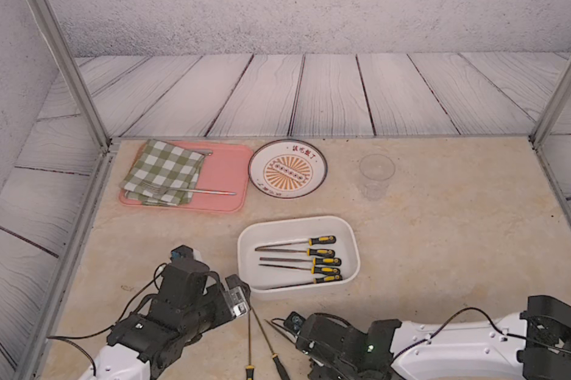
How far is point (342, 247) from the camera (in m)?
1.010
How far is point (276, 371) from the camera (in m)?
0.839
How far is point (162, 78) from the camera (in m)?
1.128
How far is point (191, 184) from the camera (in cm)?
112.7
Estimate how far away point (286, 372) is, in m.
0.844
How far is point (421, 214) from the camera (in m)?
1.082
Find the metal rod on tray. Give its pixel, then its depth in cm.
(194, 190), 112.0 cm
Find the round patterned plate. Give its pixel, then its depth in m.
(283, 168), 1.167 m
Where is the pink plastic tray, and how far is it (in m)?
(225, 178), 1.142 m
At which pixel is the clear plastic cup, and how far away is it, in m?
(376, 170), 1.107 m
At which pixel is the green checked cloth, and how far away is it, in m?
(163, 173), 1.144 m
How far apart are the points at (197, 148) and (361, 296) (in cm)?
56.4
